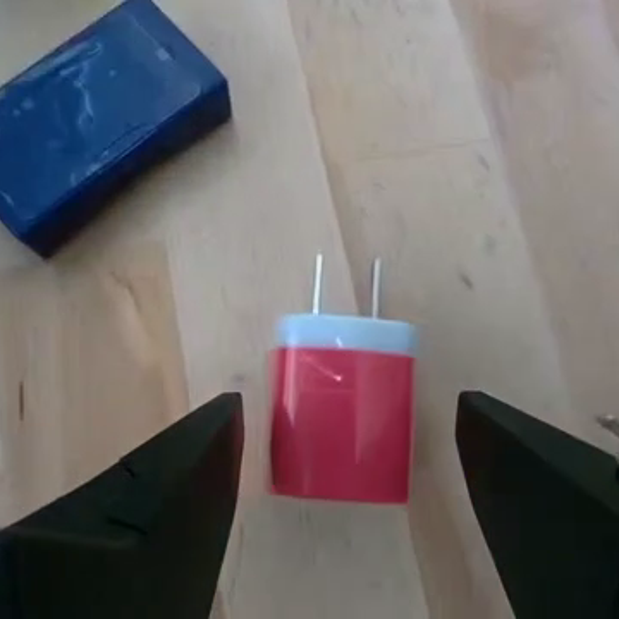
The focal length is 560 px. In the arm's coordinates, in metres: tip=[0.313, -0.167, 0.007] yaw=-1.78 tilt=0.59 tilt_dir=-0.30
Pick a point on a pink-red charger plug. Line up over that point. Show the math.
Pink-red charger plug: pixel (343, 413)
Going straight down, the gripper lands at: (355, 413)
Gap right in the picture ≈ -0.003 m
Gap up in the picture ≈ -0.001 m
Picture right, in the arm's axes = (cos(yaw), sin(yaw)) = (cos(-1.78), sin(-1.78)) = (-0.208, -0.978)
Picture up, in the arm's axes = (-sin(yaw), cos(yaw)) = (0.978, -0.208)
Move = gap right × picture right + gap up × picture up = -0.003 × (-0.208, -0.978) + (-0.001) × (0.978, -0.208) = (0.000, 0.003) m
Goal = tip + move = (0.313, -0.167) + (0.000, 0.003) = (0.313, -0.164) m
Distance to move = √(0.000² + 0.003²) = 0.003 m
Lined up before moving (within 0.02 m)? 0.003 < 0.02, so yes
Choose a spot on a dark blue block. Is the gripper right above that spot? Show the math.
Dark blue block: pixel (85, 121)
Going straight down, the gripper lands at: (355, 413)
Gap right in the picture ≈ -0.059 m
Gap up in the picture ≈ 0.066 m
Picture right, in the arm's axes = (cos(yaw), sin(yaw)) = (cos(-1.78), sin(-1.78)) = (-0.208, -0.978)
Picture up, in the arm's axes = (-sin(yaw), cos(yaw)) = (0.978, -0.208)
Move = gap right × picture right + gap up × picture up = -0.059 × (-0.208, -0.978) + 0.066 × (0.978, -0.208) = (0.077, 0.044) m
Goal = tip + move = (0.313, -0.167) + (0.077, 0.044) = (0.390, -0.123) m
Distance to move = √(0.077² + 0.044²) = 0.089 m
Lined up (within 0.02 m)? 0.089 ≥ 0.02, so no
